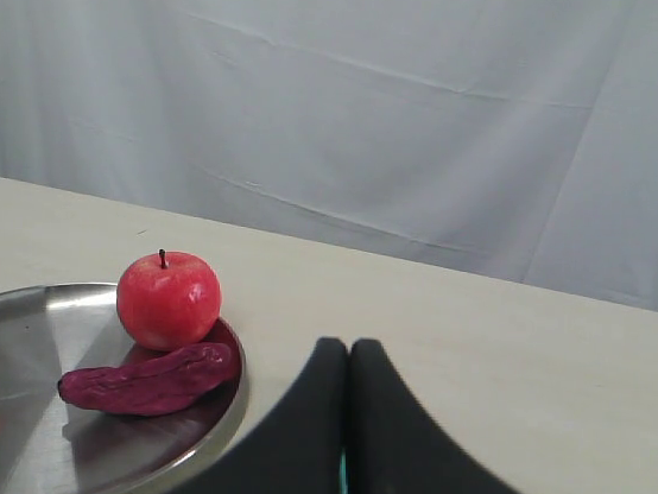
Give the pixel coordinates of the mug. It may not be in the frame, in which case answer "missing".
missing

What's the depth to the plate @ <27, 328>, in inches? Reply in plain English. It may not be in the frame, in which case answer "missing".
Its depth is about 19.5 in.

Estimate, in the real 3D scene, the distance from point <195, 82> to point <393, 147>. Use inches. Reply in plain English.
About 14.5 in.

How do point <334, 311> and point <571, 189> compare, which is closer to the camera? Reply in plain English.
Closer: point <334, 311>

